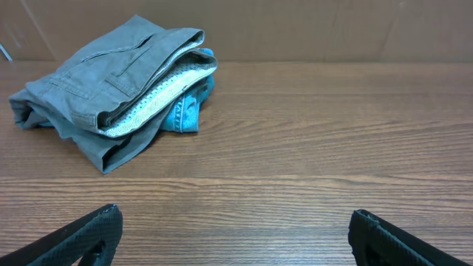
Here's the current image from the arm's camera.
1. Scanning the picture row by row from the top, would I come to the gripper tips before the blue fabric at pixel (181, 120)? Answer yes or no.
No.
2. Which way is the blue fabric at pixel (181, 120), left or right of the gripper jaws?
Easy: left.
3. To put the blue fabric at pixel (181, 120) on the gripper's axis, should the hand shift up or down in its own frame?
It's down in the gripper's frame.
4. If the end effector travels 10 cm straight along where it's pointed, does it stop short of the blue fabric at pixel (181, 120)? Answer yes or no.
Yes
